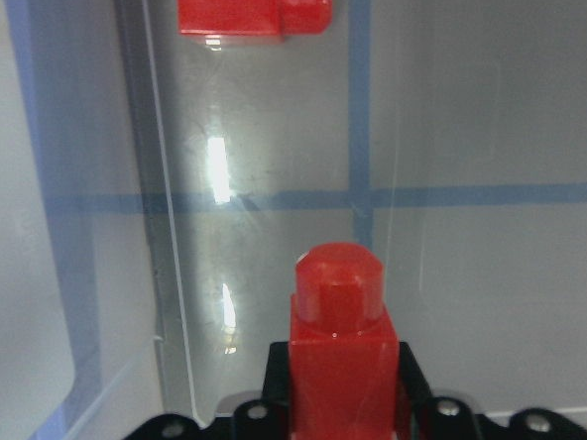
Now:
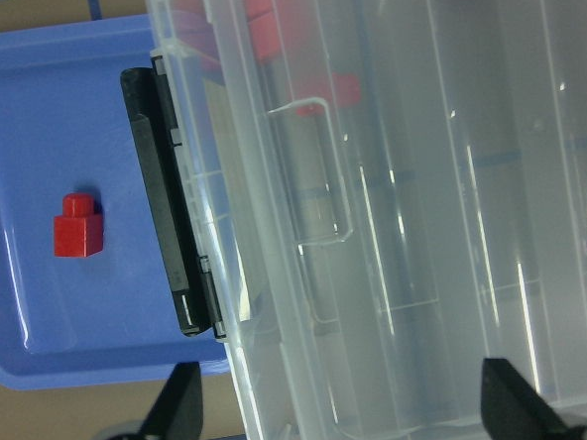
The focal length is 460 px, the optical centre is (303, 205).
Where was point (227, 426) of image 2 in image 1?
out of view
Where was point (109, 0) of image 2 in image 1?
out of view
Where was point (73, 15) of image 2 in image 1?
out of view
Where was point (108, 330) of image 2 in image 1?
out of view
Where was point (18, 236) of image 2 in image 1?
out of view
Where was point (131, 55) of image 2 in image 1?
out of view
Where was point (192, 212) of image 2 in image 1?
out of view
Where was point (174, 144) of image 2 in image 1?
out of view
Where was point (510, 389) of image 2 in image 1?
on the gripper
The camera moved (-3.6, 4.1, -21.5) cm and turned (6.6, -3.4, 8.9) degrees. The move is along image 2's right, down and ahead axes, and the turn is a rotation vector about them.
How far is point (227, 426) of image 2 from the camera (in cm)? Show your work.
In image 1: out of view, so can't triangulate
Estimated depth ~ 47.0 cm
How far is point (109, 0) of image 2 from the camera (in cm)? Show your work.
In image 1: out of view, so can't triangulate
Estimated depth ~ 42.4 cm
